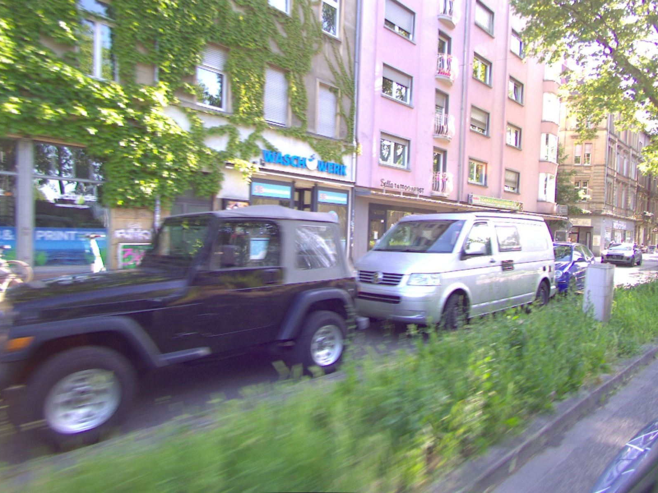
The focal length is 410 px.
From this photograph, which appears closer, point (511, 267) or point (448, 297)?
point (448, 297)

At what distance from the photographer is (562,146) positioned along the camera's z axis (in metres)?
37.3

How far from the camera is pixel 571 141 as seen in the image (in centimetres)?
4191

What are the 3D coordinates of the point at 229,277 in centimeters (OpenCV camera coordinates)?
(-90, 27, 363)

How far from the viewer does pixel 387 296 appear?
6217 millimetres

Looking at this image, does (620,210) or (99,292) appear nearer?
(99,292)

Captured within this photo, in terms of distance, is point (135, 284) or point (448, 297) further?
point (448, 297)

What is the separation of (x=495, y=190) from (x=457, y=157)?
4717mm

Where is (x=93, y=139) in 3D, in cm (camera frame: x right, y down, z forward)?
(-582, -255, 982)

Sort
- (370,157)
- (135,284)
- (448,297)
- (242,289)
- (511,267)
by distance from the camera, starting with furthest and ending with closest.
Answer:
(370,157) → (511,267) → (448,297) → (242,289) → (135,284)

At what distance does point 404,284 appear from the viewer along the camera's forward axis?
6.07 metres

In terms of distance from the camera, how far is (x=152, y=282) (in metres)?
3.29

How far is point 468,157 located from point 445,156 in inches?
78.9

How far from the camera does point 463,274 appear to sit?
636 centimetres

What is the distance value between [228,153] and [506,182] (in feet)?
64.2

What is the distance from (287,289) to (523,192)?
90.1 feet

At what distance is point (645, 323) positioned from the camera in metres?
6.58

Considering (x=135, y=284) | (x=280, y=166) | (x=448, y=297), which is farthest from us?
(x=280, y=166)

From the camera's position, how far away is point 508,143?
1018 inches

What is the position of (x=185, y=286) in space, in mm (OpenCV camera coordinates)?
(-1242, 331, 3467)

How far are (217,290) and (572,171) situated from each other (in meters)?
42.7

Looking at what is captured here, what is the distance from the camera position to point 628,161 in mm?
48626

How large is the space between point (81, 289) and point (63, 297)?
0.13 metres
